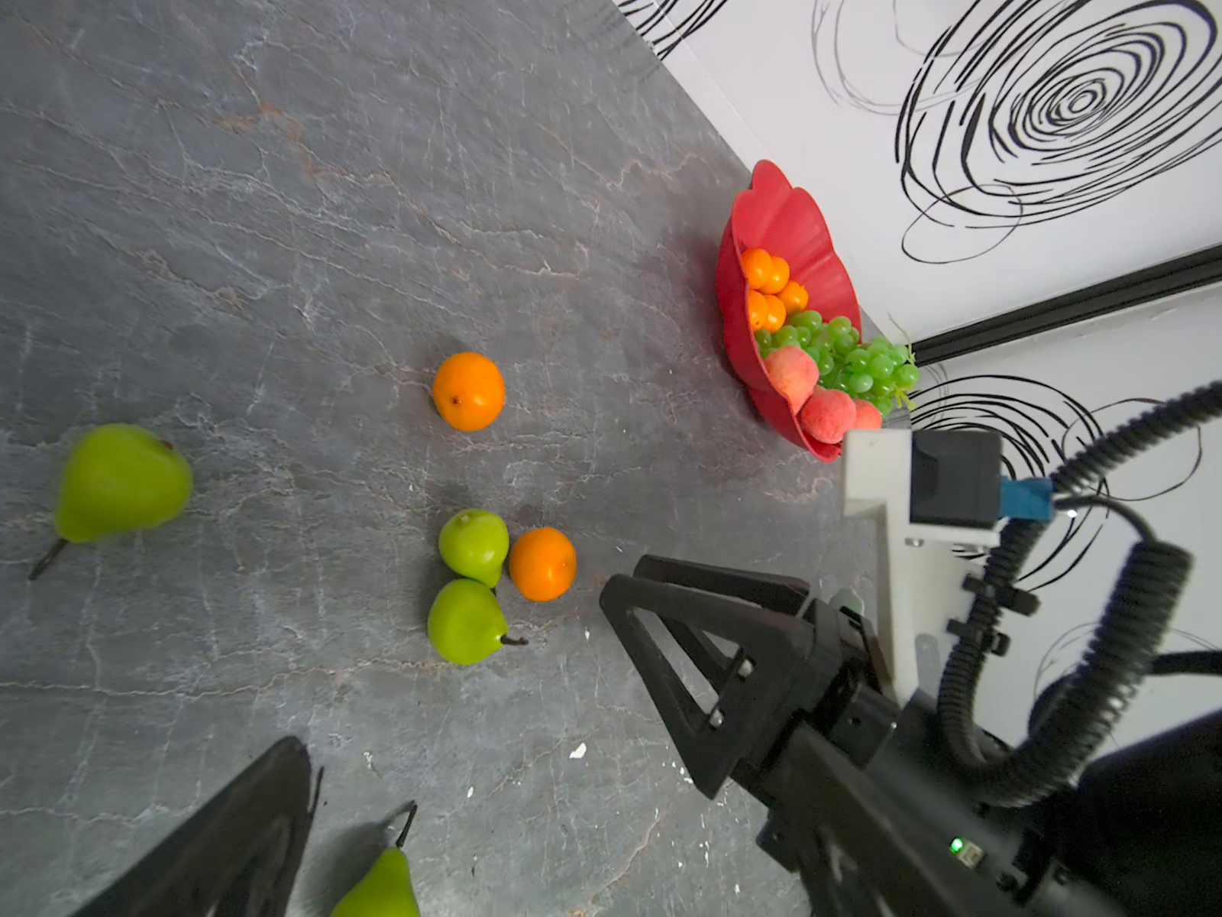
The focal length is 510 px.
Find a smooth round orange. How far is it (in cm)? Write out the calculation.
Pixel: (467, 383)
Opposite edges: (442, 364), (495, 417)
Size in the image = √((495 − 442)² + (417 − 364)²) = 75 px
True size ≈ 3.2 cm
Distance from the camera = focal length × true size ÷ size in the image = 510 × 3.2 ÷ 75 = 21.8 cm
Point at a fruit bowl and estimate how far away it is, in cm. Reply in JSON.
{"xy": [777, 221], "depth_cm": 48.1}
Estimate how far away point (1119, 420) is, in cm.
64.4
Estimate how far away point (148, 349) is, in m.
0.176
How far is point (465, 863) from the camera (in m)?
0.216
